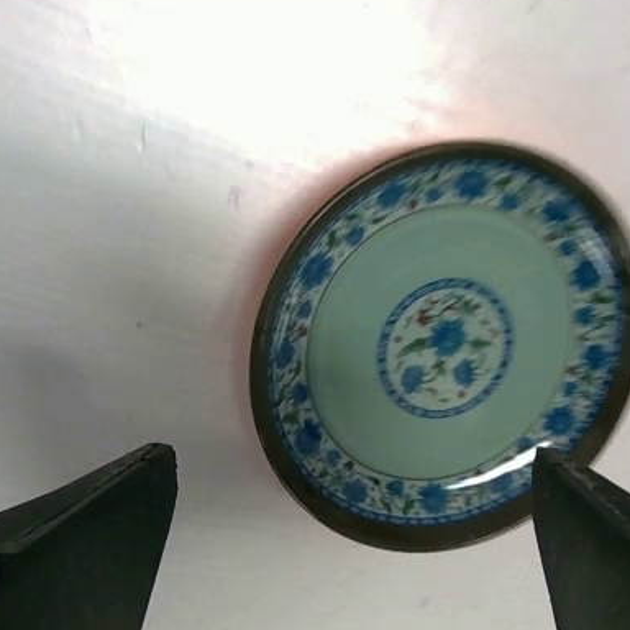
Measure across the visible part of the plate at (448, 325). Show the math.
Actual size ≈ 14.8 cm
Opposite edges: (284, 484), (605, 203)
Apparent size = sqrt((605 - 284)^2 + (484 - 203)^2) = 427 px
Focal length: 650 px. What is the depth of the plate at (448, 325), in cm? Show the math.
Distance = focal length * actual size / apparent size = 650 * 14.8 / 427 = 22.5 cm
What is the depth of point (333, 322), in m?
0.219
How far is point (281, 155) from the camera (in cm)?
20.7
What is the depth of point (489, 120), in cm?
22.2
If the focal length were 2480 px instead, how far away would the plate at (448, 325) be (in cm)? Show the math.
Distance = focal length * actual size / apparent size = 2480 * 14.8 / 427 = 86.0 cm
